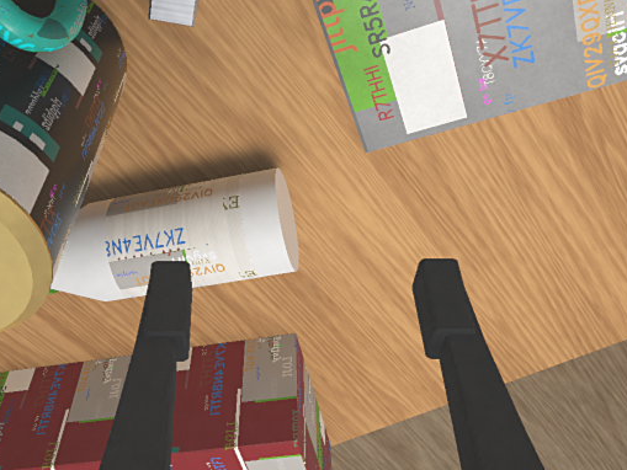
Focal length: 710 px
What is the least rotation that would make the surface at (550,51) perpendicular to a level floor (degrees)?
90 deg

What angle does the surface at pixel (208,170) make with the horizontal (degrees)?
0 deg

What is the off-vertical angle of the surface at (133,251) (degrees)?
56 deg

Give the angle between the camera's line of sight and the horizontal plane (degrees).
48 deg

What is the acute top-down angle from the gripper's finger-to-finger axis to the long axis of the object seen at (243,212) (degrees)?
15 deg

